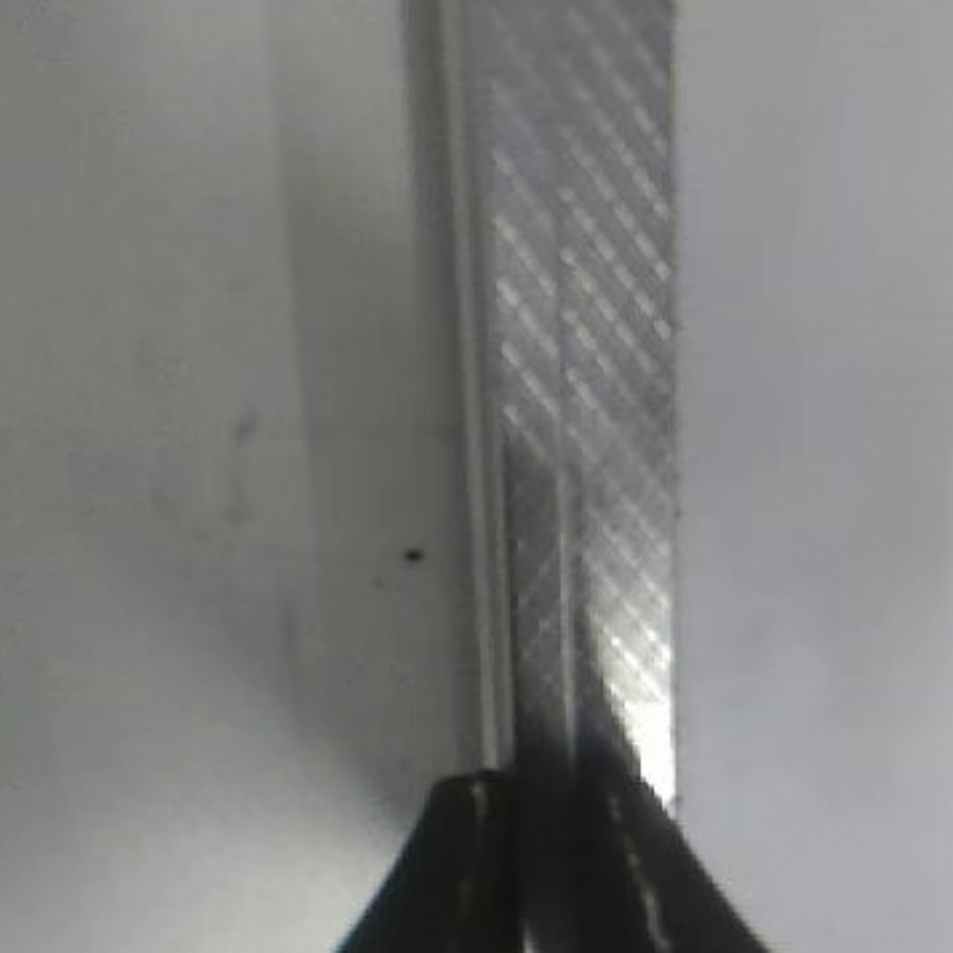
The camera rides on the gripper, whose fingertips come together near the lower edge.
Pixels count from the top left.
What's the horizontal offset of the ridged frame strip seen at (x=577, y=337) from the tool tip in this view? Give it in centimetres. right 0.3cm
